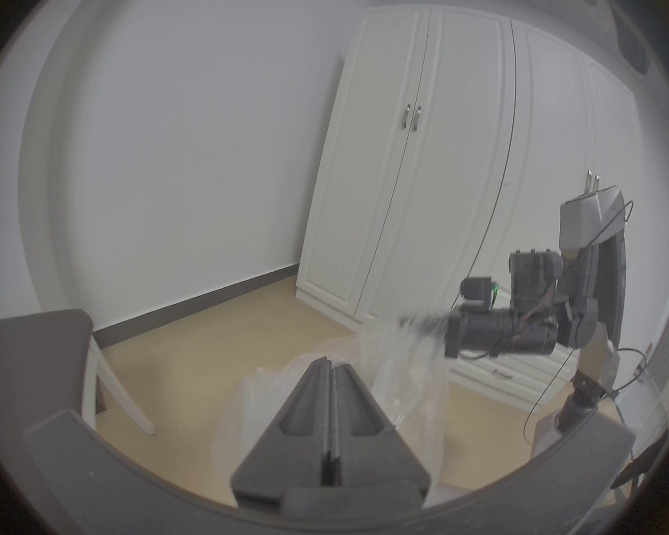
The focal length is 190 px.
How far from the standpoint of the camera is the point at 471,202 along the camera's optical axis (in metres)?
0.606

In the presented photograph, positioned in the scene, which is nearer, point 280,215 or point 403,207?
point 403,207

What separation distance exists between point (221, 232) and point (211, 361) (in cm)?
55.6

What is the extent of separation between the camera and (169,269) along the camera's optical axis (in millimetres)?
625

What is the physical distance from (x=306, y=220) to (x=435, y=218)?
2.807 feet

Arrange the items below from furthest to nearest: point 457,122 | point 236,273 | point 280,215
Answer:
1. point 280,215
2. point 236,273
3. point 457,122

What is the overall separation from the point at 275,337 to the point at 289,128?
1051 millimetres

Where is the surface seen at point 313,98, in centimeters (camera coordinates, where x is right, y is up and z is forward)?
(-11.3, 95.5, 84.9)

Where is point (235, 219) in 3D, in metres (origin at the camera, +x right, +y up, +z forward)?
(-0.468, 0.229, 0.827)

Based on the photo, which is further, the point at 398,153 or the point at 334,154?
the point at 334,154

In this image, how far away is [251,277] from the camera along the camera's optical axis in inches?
42.02

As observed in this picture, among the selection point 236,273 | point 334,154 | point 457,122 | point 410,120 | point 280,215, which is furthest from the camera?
point 280,215

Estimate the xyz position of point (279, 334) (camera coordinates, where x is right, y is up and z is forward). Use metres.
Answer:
(-0.257, -0.320, 0.855)

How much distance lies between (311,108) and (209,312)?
1.244m

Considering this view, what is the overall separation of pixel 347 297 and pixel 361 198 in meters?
0.489

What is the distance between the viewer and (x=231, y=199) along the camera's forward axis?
76.1 centimetres

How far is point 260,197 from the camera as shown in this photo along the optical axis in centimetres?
89.6

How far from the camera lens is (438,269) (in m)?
0.729

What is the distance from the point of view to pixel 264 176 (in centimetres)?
85.7

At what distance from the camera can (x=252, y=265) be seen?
1.042m

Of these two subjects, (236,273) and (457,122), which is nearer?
(457,122)

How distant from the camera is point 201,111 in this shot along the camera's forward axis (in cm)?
46.9

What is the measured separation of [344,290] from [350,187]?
50.7cm
